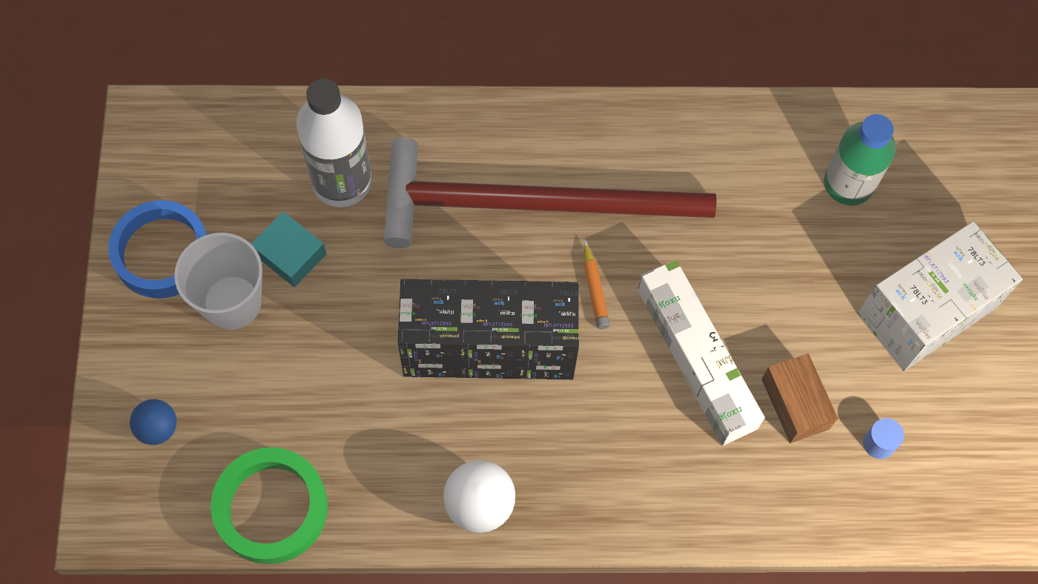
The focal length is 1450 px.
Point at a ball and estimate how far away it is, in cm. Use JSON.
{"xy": [479, 496], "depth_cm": 128.8}
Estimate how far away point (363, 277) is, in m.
1.433
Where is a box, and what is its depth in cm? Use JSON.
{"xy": [939, 295], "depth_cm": 135.4}
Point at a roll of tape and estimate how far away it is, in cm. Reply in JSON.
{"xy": [246, 470], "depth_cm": 133.7}
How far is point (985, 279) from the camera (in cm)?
136.1
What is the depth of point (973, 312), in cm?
134.9
